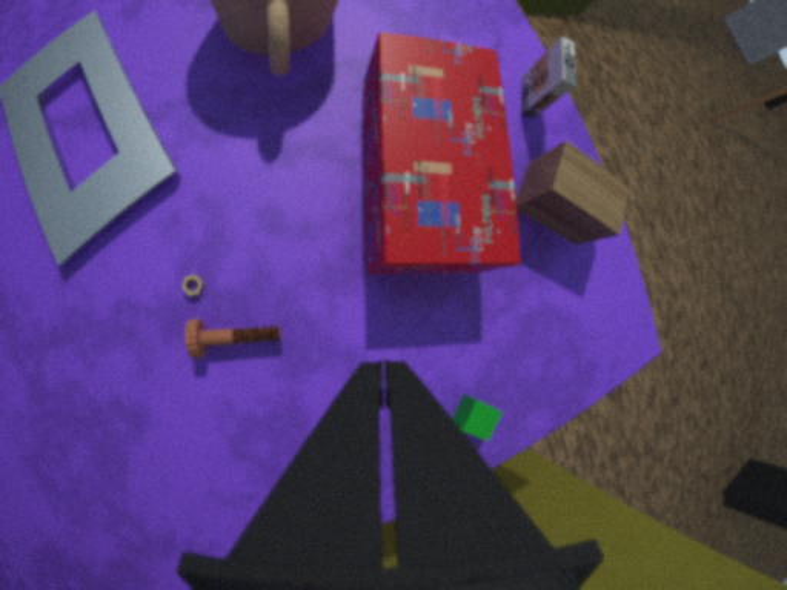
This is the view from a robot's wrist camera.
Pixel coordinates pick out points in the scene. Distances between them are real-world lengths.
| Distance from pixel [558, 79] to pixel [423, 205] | 11.7cm |
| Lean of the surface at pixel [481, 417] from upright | 90 deg |
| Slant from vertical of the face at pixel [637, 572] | 0 deg |
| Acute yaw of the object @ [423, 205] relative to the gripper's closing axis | 90 deg |
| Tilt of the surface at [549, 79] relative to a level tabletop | 90 deg |
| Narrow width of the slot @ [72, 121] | 3.6cm |
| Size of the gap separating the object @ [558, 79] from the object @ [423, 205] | 3.8cm |
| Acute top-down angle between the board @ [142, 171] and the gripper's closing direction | 56 deg |
